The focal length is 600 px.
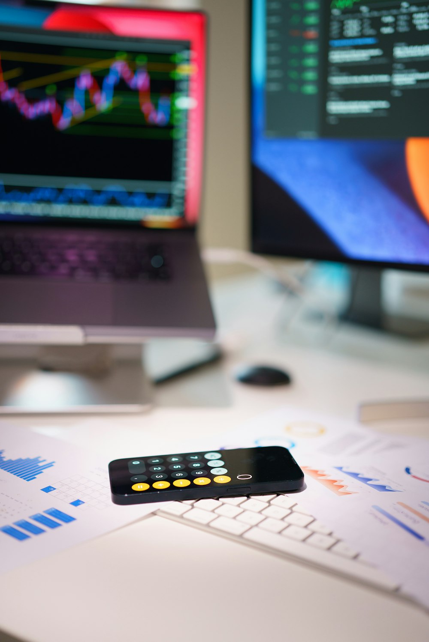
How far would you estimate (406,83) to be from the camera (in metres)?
0.66

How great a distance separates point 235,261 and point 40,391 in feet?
2.49

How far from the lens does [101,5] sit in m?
0.75

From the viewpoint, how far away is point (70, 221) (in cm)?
77

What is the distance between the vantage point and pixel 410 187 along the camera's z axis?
0.67 m

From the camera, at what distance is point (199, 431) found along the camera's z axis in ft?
1.91

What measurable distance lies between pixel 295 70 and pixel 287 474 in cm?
53

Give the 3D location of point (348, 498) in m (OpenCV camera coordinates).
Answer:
(0.10, 0.13, 0.44)

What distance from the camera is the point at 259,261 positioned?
1238 mm

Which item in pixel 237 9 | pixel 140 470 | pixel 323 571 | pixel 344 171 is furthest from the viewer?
pixel 237 9

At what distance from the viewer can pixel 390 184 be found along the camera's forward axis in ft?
2.27

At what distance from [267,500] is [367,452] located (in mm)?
125

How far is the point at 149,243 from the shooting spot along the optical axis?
767 mm

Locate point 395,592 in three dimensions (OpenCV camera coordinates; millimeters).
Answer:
(106, 159, 348)

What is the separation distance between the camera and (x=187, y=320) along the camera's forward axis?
625mm

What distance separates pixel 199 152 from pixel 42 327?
12.8 inches

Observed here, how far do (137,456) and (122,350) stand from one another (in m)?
0.26

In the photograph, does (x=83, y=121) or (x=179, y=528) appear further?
(x=83, y=121)

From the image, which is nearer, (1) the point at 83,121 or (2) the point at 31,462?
(2) the point at 31,462

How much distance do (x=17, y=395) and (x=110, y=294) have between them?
147 millimetres

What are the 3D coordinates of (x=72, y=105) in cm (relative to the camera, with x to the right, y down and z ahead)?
(-18, -27, 75)

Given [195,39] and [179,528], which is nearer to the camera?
[179,528]

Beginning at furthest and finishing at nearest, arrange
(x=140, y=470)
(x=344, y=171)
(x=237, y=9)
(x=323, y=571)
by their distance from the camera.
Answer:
(x=237, y=9), (x=344, y=171), (x=140, y=470), (x=323, y=571)
